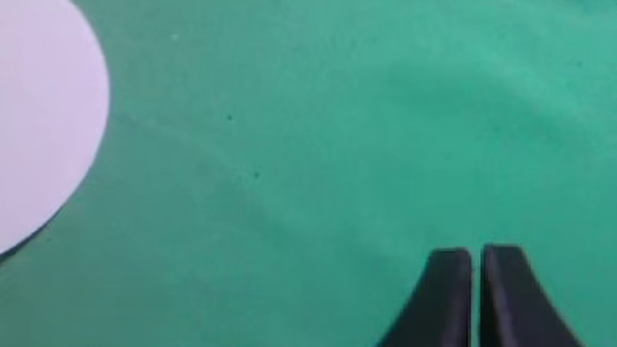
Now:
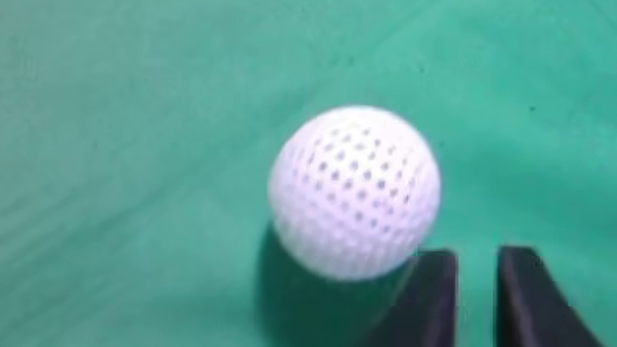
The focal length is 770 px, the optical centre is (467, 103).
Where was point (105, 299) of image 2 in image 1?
out of view
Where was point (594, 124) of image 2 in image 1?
out of view
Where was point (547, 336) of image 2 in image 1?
on the gripper
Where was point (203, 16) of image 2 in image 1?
out of view
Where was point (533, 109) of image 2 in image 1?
out of view
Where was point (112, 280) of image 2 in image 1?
out of view
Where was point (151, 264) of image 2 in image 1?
out of view
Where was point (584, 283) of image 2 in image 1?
out of view
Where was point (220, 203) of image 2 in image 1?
out of view
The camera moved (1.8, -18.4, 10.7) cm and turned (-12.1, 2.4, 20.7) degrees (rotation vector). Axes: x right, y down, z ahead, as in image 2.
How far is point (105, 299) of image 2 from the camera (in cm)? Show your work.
Match in image 1: out of view, so can't triangulate
Depth ≈ 19.3 cm
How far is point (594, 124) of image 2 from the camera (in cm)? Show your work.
Match in image 1: out of view, so can't triangulate
Depth ≈ 21.1 cm
